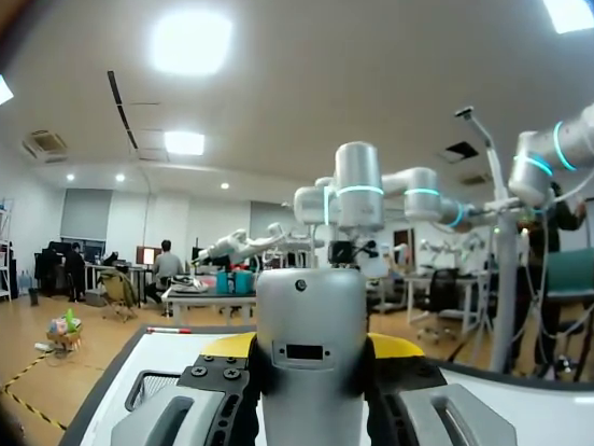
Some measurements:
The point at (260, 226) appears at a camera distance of 5.25 meters.
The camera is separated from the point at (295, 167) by 3.93 meters.
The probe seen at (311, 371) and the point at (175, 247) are 5.05 meters apart.
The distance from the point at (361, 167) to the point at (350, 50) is 1.67 meters.
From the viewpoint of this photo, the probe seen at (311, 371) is 0.07 meters away.
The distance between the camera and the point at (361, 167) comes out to 0.44 meters.
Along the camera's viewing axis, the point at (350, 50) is 1.44 meters out.
